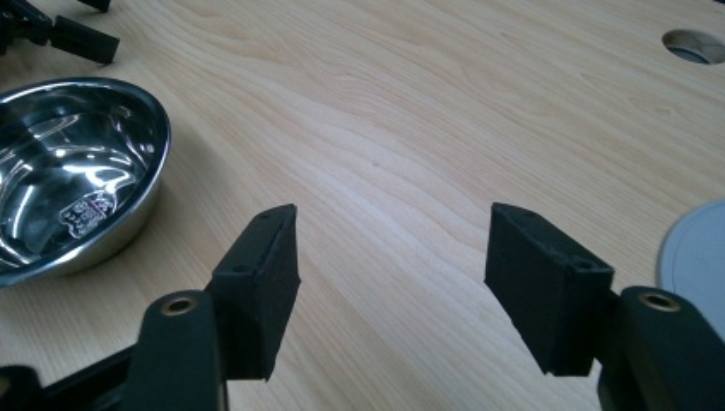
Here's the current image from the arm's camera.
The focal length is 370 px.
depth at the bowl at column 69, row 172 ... 23.1cm
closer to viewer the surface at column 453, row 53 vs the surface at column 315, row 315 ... The surface at column 315, row 315
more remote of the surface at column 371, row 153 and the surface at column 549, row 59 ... The surface at column 549, row 59
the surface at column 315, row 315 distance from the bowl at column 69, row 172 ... 18.3cm
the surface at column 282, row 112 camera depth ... 26.9cm
